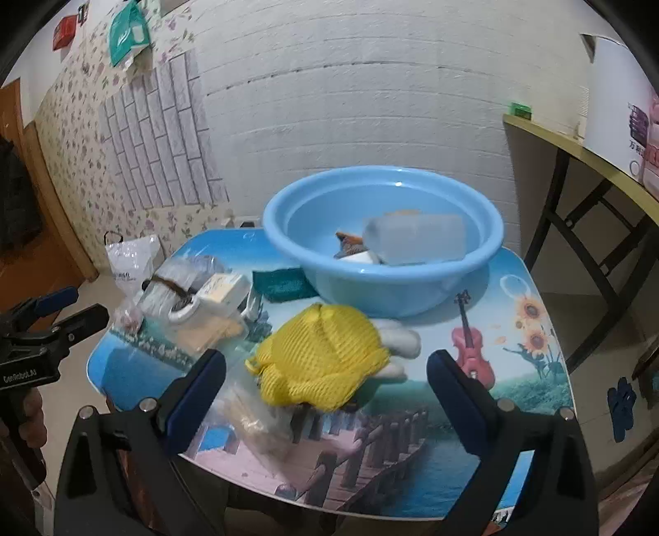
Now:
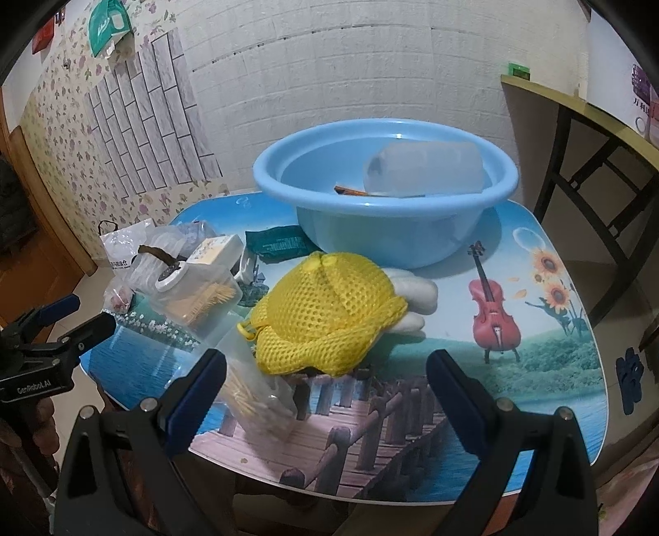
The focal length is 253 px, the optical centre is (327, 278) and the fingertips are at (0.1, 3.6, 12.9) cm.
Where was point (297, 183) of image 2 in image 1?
[302, 234]
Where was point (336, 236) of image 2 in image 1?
[334, 288]
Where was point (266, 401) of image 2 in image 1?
[267, 427]
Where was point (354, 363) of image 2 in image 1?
[342, 402]
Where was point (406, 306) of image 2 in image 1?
[388, 357]
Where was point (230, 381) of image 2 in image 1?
[236, 407]
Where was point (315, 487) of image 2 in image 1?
[305, 499]
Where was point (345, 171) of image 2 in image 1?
[347, 217]
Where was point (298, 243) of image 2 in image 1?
[300, 286]
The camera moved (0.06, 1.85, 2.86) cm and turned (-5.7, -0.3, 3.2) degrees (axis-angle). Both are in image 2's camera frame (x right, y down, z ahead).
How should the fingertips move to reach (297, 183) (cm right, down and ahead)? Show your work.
In image 1: (302, 234)
Lens distortion: too large to triangulate
Depth ~ 27.3 cm
Right of the camera ~ -3.3 cm
Down from the camera ~ -10.8 cm
Offset = (right, down, depth) - fingertips = (-3.3, -10.8, 27.3) - (0.1, 3.6, 12.9) = (-3.4, -14.4, 14.4) cm
Would the fingertips close on that exact spot? no
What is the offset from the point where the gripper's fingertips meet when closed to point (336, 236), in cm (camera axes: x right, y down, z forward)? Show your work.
In image 1: (334, 288)
Lens distortion: small
Without the rotation = (334, 288) rotated by (5.7, 0.3, -3.2) degrees = (335, 262)
Shift in y = 262 - 236 = 26 px
Pixels from centre = 262 - 278 = -16 px
Depth = (focal length * move down - pixels from centre * move ahead) / shift = (253 * 1.85 - (-16) * 2.86) / 26 = (468.05 - (-45.76)) / 26 = 513.81 / 26 = 19.8 cm
Right of the camera = (x - centre x) * depth / focal length = (336 - 327) * 19.8 / 253 = 0.7 cm
Down from the camera = (y - centre y) * depth / focal length = (236 - 278) * 19.8 / 253 = -3.3 cm
Offset = (right, down, depth) - fingertips = (0.7, -3.3, 19.8) - (0.1, 3.6, 12.9) = (0.6, -6.9, 6.9) cm
Would the fingertips close on that exact spot? no
